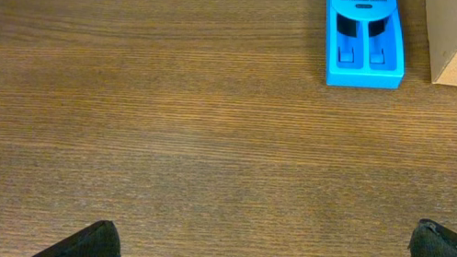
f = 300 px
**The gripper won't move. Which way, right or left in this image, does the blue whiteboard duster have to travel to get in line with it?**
Left

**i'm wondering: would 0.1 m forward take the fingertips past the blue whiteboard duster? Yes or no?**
No

